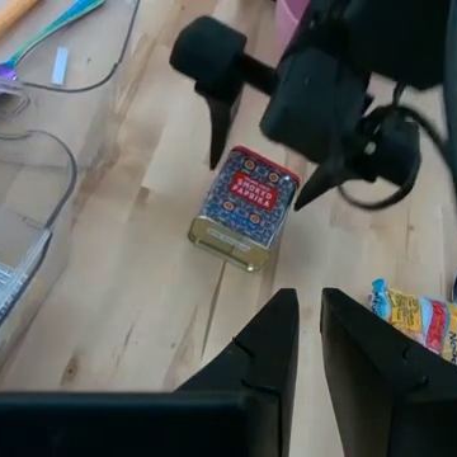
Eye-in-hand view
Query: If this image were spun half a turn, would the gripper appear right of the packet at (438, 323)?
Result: yes
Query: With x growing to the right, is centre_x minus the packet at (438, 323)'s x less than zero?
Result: yes
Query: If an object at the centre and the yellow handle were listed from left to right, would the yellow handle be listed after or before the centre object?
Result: before
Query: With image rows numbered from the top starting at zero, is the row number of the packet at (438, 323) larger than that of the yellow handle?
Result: yes
